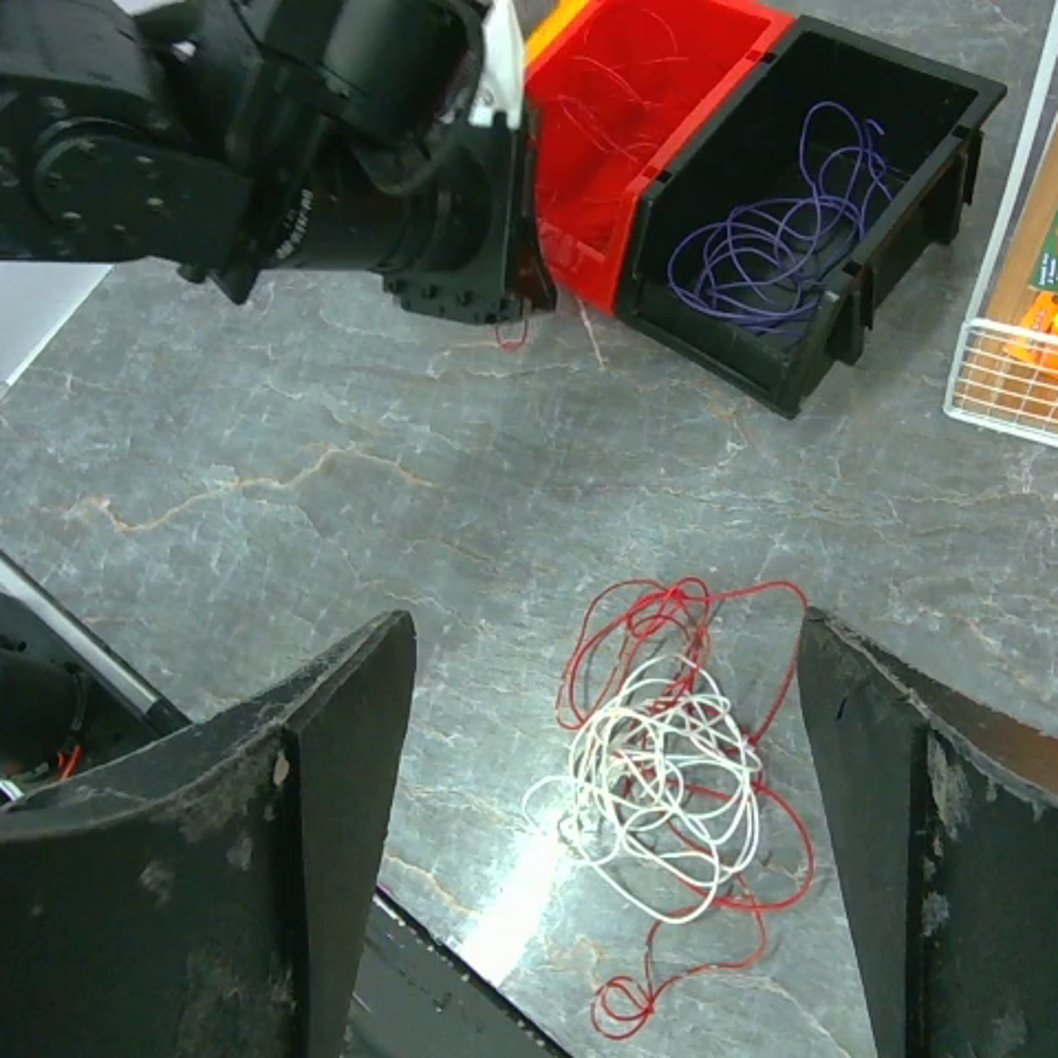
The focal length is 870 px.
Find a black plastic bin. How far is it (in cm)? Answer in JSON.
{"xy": [931, 109], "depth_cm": 43.2}
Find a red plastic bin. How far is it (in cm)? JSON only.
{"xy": [631, 78], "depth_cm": 53.9}
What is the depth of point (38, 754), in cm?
45.1
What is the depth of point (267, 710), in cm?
10.1
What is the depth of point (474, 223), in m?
0.362
